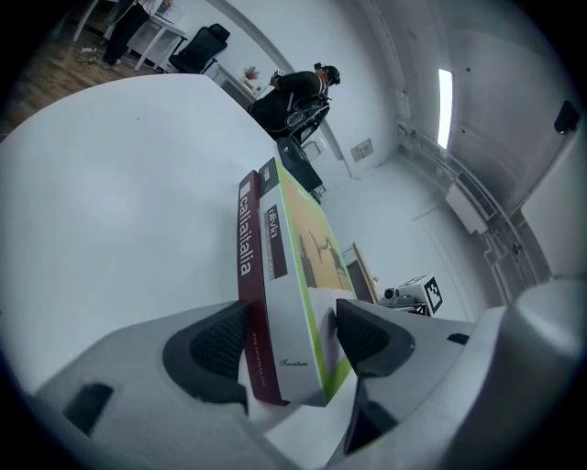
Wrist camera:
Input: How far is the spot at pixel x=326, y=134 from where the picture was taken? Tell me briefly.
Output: Depth: 97.8 in.
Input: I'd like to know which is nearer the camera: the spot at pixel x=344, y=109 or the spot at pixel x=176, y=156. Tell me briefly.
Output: The spot at pixel x=176, y=156, it seems.
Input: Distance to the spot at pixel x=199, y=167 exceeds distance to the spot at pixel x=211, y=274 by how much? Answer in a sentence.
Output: The spot at pixel x=199, y=167 is farther by 1.4 in.
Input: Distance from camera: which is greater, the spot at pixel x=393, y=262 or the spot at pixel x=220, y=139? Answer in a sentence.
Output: It would be the spot at pixel x=393, y=262.
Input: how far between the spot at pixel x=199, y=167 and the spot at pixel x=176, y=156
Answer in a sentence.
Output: I'd say 1.1 in.
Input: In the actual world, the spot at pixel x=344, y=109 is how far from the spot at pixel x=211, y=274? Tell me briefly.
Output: About 126.8 in.
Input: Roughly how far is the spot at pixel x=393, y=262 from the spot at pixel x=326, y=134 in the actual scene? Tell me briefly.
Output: Around 114.5 in.
